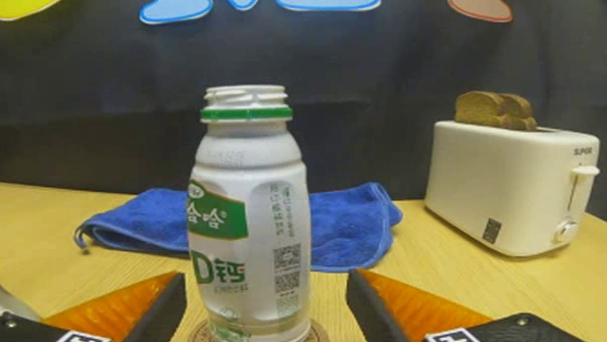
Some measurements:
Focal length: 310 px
> What's the spatial distance between the point at (61, 94) and the folded blue towel at (345, 222)?
53 cm
> What's the spatial distance between the point at (400, 124) and the point at (388, 126)?
2 cm
> What's the spatial distance between the point at (484, 202) and the point at (51, 12)?
77 cm
> What's the spatial distance between the point at (457, 189) and the point at (262, 225)?
32 cm
> What's the depth of the point at (61, 94) in this frame?
41 cm
> I want to know how far the point at (388, 126) is from the camera.
44 cm
> What's the depth to the folded blue towel at (345, 222)?
34 cm
> Which is nearer to the camera, would you say: the point at (51, 12) or the point at (262, 225)?
The point at (262, 225)
